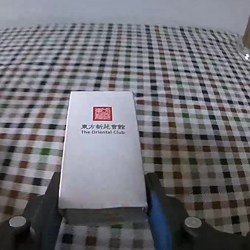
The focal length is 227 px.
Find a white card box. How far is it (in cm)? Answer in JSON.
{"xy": [103, 153], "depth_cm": 10.9}
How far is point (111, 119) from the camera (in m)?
0.123
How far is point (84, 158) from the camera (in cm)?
10.7
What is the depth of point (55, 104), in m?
0.198
